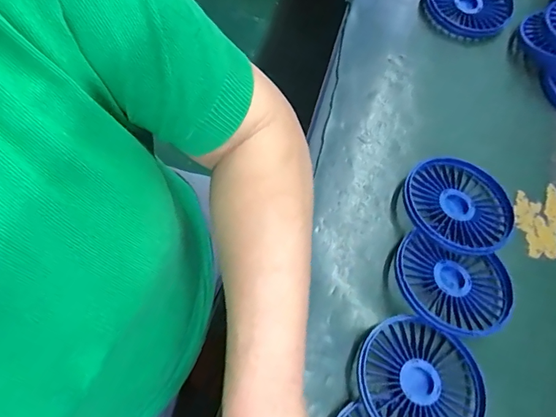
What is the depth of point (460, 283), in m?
0.299
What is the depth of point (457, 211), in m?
0.322
